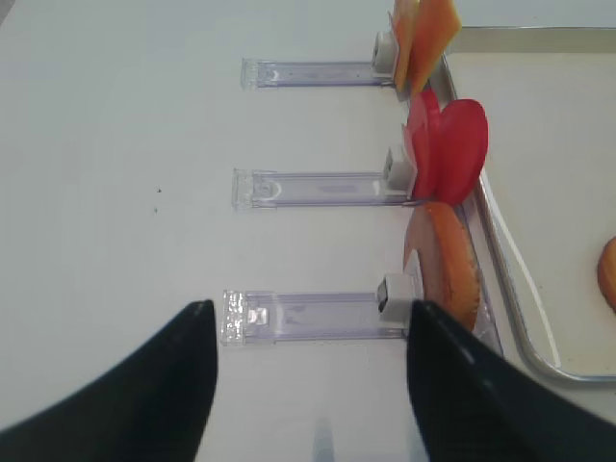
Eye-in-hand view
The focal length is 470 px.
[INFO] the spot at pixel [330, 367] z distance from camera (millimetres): 310
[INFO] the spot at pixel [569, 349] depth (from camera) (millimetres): 321
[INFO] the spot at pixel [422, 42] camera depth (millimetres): 430
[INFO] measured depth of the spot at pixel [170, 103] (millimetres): 457
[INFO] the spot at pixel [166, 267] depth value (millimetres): 352
